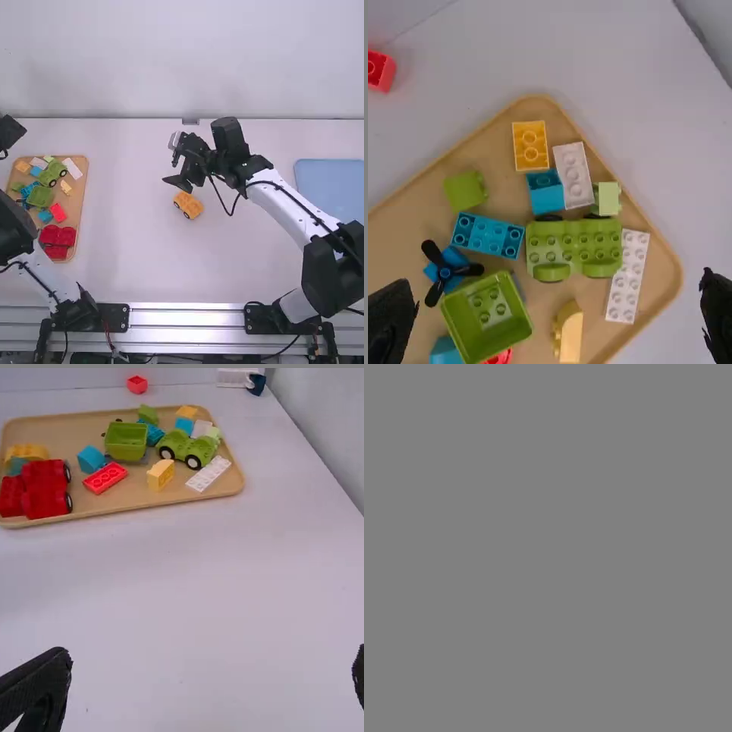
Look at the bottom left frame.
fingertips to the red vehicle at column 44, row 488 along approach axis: 33.8 cm
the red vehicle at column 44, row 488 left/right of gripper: Left
